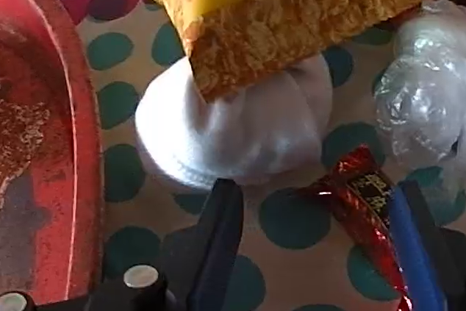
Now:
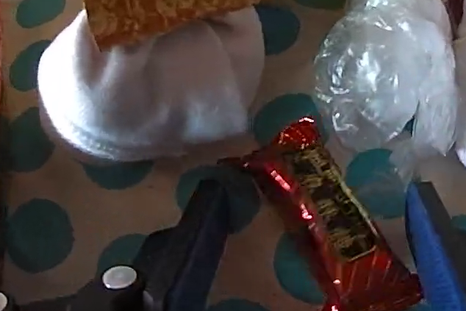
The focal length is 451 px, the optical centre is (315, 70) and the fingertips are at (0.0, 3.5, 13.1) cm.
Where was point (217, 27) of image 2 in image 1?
[294, 73]
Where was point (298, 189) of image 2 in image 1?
[368, 209]
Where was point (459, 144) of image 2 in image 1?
out of view
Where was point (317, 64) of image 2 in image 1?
[377, 99]
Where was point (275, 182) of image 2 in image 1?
[345, 203]
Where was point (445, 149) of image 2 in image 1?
out of view
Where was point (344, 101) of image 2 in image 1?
[401, 130]
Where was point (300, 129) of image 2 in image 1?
[356, 154]
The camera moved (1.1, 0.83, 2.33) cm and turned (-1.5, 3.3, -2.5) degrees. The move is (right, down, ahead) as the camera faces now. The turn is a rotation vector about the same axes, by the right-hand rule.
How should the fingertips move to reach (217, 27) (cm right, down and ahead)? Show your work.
Match in image 1: (294, 73)
Lens distortion: small
With the camera's turn undone = (294, 73) rotated by (1.5, -3.3, 2.5) degrees = (268, 60)
Parallax in x = 268 - 217 = 51 px
Pixels from centre = 268 - 315 = -47 px
Depth = (focal length * move right - pixels from centre * move ahead) / parallax = (451 * 1.1 - (-47) * 2.33) / 51 = (496.1 - (-109.51)) / 51 = 605.61 / 51 = 11.9 cm
Right of the camera = (x - centre x) * depth / focal length = (217 - 315) * 11.9 / 451 = -2.6 cm
Down from the camera = (y - centre y) * depth / focal length = (27 - 70) * 11.9 / 451 = -1.1 cm
From the fingertips = (right, down, depth) - fingertips = (-2.6, -1.1, 11.9) - (0.0, 3.5, 13.1) = (-2.6, -4.6, -1.2) cm
Is that point where the fingertips would close? no
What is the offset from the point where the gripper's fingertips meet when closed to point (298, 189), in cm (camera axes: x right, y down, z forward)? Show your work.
Match in image 1: (368, 209)
Lens distortion: small
With the camera's turn undone = (368, 209) rotated by (1.5, -3.3, 2.5) degrees = (336, 197)
Parallax in x = 336 - 298 = 38 px
Pixels from centre = 336 - 315 = 21 px
Depth = (focal length * move right - pixels from centre * move ahead) / parallax = (451 * 1.1 - 21 * 2.33) / 38 = (496.1 - 48.93) / 38 = 447.17 / 38 = 11.8 cm
Right of the camera = (x - centre x) * depth / focal length = (298 - 315) * 11.8 / 451 = -0.4 cm
Down from the camera = (y - centre y) * depth / focal length = (189 - 70) * 11.8 / 451 = 3.1 cm
From the fingertips = (right, down, depth) - fingertips = (-0.4, 3.1, 11.8) - (0.0, 3.5, 13.1) = (-0.4, -0.4, -1.3) cm
Is that point where the fingertips would close? yes
